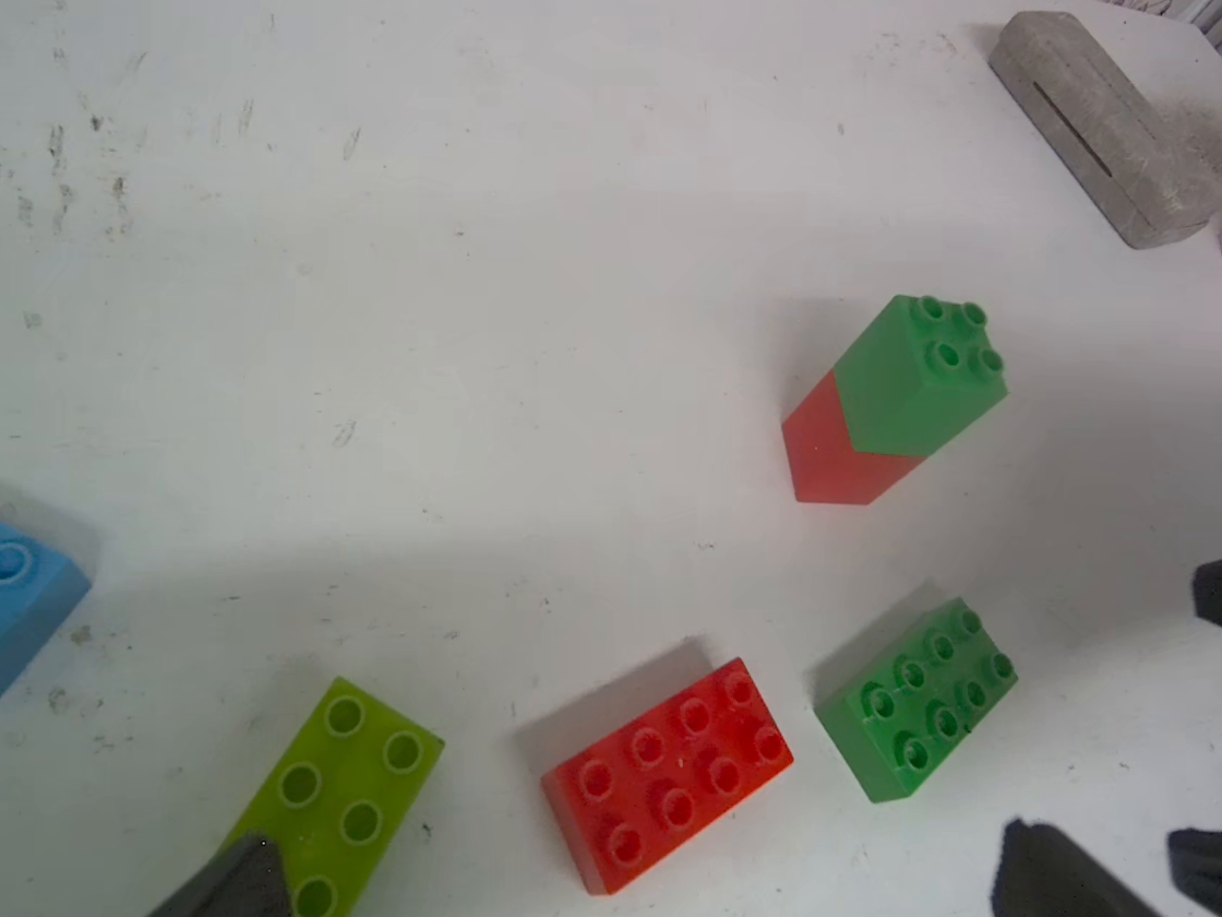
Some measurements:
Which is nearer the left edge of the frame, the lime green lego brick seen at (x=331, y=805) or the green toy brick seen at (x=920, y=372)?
the lime green lego brick
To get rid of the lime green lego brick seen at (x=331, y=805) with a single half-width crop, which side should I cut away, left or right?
left
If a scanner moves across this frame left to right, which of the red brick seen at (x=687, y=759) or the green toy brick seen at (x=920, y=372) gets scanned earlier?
the red brick
